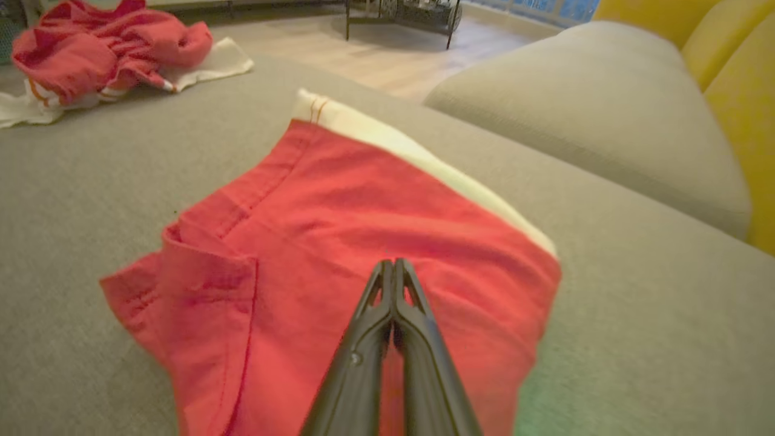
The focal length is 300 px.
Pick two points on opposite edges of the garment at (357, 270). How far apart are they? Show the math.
True size ~ 17.9 cm
Endpoints: (120, 270), (560, 270)
Size in pixels = 560 - 120 = 440 px
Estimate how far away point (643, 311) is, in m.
0.169
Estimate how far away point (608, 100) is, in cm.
53.0
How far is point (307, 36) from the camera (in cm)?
187.9
